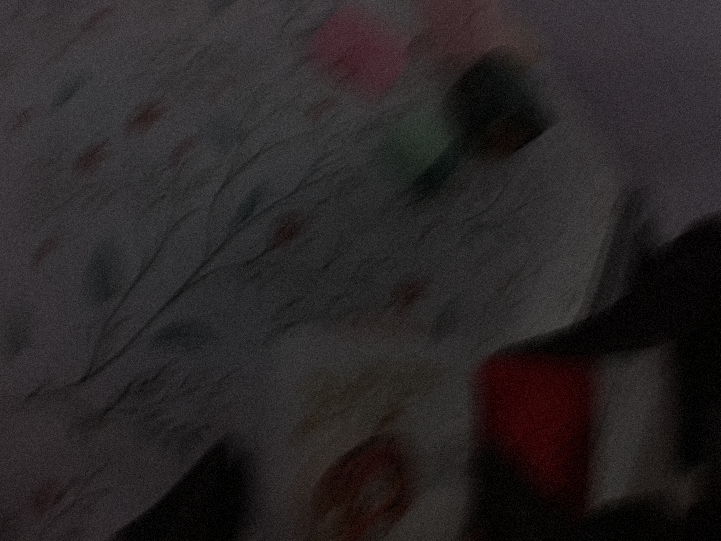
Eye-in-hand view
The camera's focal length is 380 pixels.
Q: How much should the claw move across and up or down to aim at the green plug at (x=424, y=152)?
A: 3.8 cm to the right, 5.6 cm up.
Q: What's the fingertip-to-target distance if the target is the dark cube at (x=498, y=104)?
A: Around 24.5 cm.
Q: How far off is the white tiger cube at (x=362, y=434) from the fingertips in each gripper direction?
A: 0.1 cm to the right, 2.1 cm up, 0.7 cm back.
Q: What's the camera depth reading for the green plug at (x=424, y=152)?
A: Around 21.4 cm.
